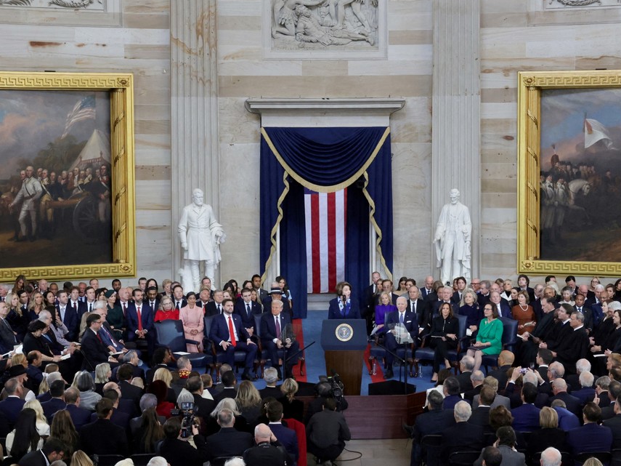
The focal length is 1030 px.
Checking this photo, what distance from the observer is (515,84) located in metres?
22.0

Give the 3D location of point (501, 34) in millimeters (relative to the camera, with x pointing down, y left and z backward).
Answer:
(-4244, -4089, -21979)

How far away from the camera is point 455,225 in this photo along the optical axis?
2101 centimetres

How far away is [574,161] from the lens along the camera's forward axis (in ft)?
71.4

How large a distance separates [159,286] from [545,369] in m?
10.2

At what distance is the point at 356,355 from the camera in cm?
1578

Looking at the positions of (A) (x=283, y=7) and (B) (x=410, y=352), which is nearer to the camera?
(B) (x=410, y=352)

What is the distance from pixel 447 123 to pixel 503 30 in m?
2.33

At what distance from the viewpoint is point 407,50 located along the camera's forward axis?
2234 cm

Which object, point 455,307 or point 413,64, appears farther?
point 413,64

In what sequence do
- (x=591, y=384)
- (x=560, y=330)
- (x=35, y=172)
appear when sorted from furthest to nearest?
1. (x=35, y=172)
2. (x=560, y=330)
3. (x=591, y=384)

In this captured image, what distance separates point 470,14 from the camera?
21809 mm

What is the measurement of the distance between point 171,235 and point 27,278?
308 centimetres

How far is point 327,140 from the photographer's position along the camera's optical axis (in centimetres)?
2211

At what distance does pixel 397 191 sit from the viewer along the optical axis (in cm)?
2245

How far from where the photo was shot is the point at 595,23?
21.6 meters

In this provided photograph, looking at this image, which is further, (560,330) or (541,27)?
(541,27)

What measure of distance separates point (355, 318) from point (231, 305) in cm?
215

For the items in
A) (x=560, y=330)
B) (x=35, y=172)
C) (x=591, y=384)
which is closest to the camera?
(x=591, y=384)

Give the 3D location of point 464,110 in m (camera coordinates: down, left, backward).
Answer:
(-2.61, -3.29, -21.93)

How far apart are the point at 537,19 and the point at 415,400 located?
34.3ft

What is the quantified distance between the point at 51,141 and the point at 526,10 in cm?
1036

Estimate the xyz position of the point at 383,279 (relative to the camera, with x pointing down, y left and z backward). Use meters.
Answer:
(0.92, -1.45, -20.28)
